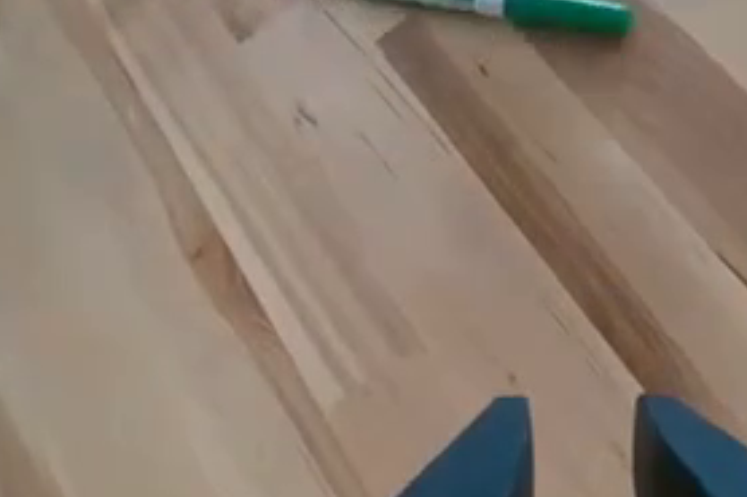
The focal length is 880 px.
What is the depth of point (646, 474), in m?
0.10
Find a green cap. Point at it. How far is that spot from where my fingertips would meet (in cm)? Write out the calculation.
Where the fingertips would meet: pixel (593, 429), depth ≈ 10.9 cm
Green cap: pixel (536, 9), depth ≈ 31.5 cm
Ahead = object depth - fingertip depth = 31.5 - 10.9 = 20.6 cm
Right of the fingertips ≈ -0.1 cm
Down from the fingertips ≈ -11.6 cm
Total distance = sqrt(ahead^2 + right^2 + down^2) = sqrt(20.6^2 + (-0.1)^2 + (-11.6)^2) = 23.6 cm
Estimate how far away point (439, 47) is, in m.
0.33
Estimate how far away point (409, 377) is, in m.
0.28
